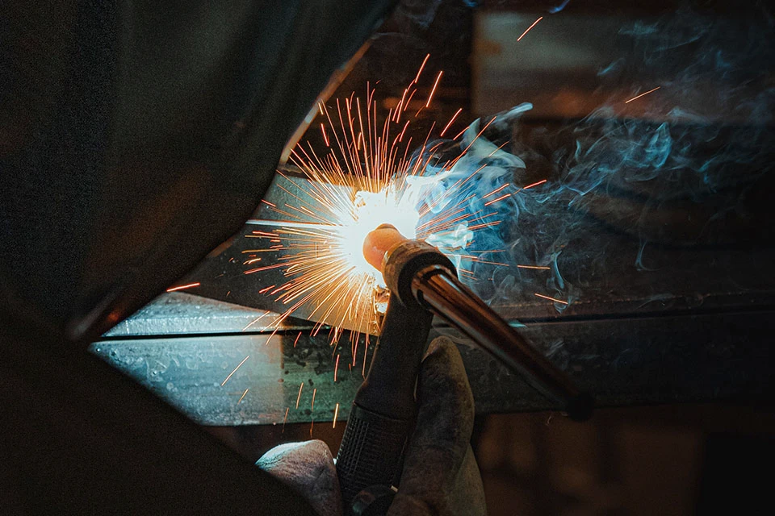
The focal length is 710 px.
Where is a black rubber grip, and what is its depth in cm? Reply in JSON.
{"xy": [370, 451], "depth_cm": 35.2}
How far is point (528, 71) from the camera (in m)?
0.48
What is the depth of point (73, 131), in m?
0.31
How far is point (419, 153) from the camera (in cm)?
46.8
